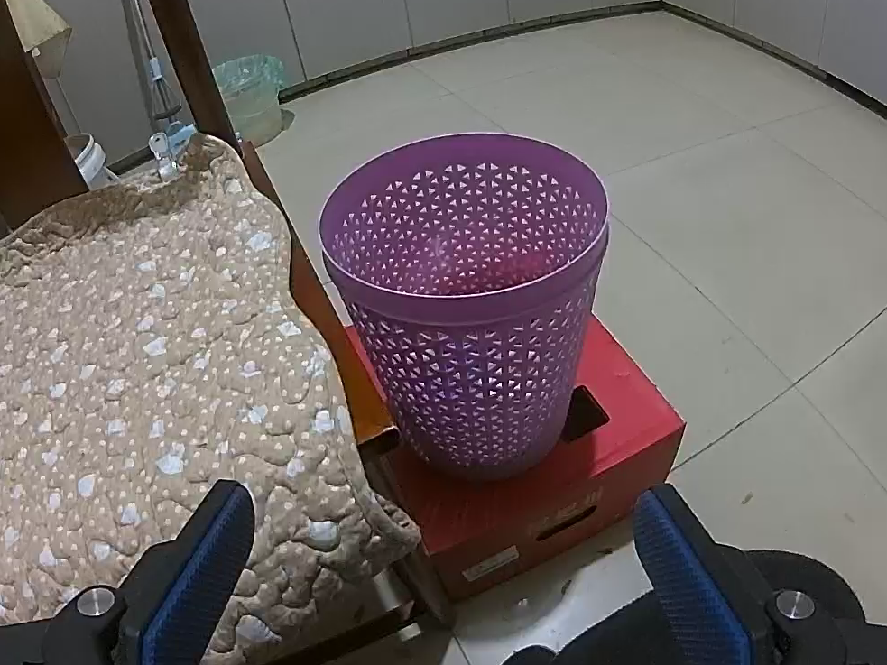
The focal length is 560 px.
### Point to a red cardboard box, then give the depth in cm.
(544,482), 51.5 cm

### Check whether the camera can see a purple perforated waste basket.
Yes

